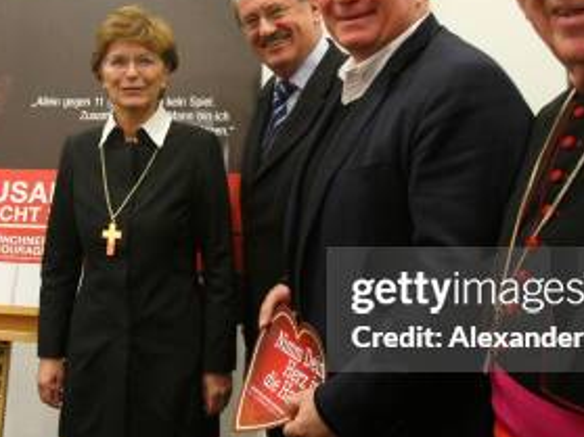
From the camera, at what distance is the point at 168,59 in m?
1.93

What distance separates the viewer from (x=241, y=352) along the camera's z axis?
2814 mm

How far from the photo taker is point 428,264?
1.14 meters

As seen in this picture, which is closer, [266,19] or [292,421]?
[292,421]

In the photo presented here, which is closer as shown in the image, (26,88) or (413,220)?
(413,220)

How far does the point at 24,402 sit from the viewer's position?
10.4 ft

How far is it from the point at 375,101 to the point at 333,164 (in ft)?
0.44

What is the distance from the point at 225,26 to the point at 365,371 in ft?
4.33

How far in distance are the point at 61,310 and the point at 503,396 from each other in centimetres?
128

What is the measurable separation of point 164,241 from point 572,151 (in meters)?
1.09

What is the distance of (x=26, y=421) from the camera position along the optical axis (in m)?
3.18

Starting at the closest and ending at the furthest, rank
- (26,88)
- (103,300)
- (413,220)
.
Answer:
(413,220) < (103,300) < (26,88)

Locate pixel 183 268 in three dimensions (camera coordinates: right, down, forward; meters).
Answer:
(-0.28, 0.13, 1.85)

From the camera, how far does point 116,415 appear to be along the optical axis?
1.76 meters

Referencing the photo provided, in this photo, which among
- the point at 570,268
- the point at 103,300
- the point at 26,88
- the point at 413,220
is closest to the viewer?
the point at 570,268

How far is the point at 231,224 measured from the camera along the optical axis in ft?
6.22

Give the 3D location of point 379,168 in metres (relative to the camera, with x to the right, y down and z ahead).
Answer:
(0.14, -0.09, 1.23)

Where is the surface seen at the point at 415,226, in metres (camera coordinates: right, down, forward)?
(0.19, 0.01, 1.19)

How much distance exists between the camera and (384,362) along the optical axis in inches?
45.5

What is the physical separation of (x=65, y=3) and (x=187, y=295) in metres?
1.09

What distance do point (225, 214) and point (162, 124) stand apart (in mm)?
298

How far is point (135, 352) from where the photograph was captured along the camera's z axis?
178cm
